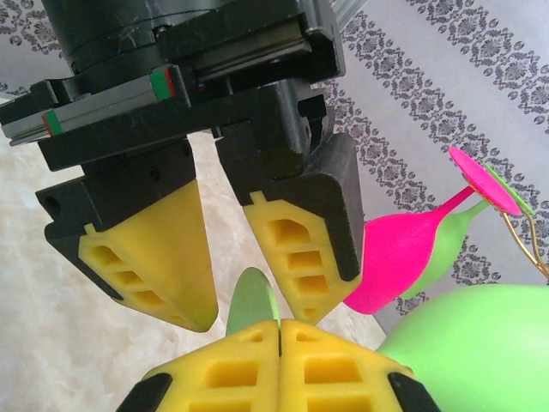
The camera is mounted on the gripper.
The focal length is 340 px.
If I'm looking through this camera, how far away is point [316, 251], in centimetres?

Point [316, 251] sits about 9.8 cm away.

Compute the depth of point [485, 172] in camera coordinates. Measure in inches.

Somewhere near 11.8 in.

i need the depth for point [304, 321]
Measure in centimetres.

It's roughly 11.4 cm from the lens.

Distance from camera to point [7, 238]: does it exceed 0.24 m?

Yes

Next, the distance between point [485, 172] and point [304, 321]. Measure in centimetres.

Somewhere around 26.8 cm.

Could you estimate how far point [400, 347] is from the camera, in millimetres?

Estimated at 131 mm.

